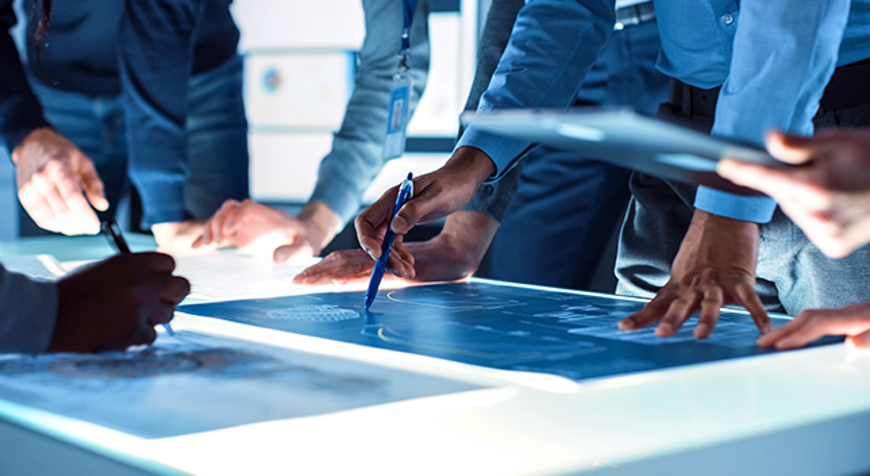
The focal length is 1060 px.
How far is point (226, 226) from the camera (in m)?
1.52
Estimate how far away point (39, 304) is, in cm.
76.9
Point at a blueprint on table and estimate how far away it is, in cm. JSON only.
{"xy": [497, 329], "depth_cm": 90.7}
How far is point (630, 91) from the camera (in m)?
1.53
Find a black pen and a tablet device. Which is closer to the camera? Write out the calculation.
Black pen: at (122, 249), depth ≈ 99.8 cm
Tablet device: at (626, 141), depth ≈ 69.2 cm
Comparison: 69.2 < 99.8
Closer to the camera: tablet device
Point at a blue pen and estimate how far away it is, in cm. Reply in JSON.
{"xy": [388, 241], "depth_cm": 107.8}
